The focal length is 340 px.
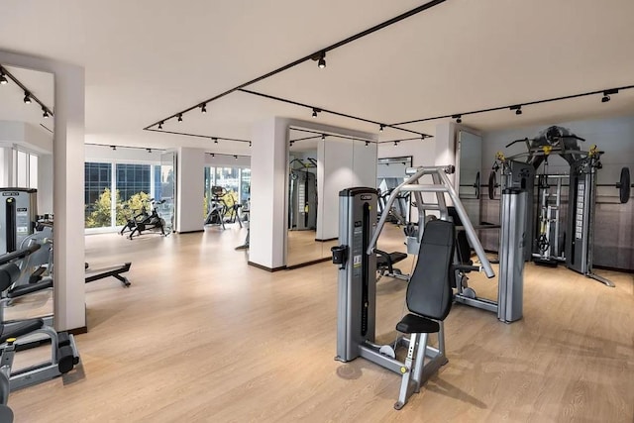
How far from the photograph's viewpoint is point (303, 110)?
4961mm

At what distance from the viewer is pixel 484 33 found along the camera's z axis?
2.50m

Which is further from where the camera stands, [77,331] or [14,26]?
[77,331]

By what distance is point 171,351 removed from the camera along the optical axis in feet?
9.41

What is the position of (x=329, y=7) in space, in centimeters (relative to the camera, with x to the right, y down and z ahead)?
(8, -127, 214)

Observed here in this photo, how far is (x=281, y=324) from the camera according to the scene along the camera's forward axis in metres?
3.45

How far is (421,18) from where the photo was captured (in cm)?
230

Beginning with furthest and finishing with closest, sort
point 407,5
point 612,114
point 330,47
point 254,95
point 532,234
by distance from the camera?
point 532,234, point 612,114, point 254,95, point 330,47, point 407,5

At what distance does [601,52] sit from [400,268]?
13.1 ft

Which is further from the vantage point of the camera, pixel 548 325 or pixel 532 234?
pixel 532 234

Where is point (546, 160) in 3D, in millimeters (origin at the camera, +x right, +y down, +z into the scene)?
(4248, -936, 6363)

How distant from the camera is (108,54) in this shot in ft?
9.64

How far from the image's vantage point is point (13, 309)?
303 centimetres

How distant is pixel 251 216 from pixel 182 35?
11.8 feet

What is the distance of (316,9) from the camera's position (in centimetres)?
217

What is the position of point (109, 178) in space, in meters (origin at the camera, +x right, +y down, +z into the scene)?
(-5.78, -0.91, 9.57)

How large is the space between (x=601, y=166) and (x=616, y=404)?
4.46m

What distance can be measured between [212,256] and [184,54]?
4482 millimetres

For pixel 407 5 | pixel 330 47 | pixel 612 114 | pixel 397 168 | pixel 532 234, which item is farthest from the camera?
pixel 397 168

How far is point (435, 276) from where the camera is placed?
234cm

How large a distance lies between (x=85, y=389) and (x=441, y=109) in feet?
16.3

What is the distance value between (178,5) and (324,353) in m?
2.72
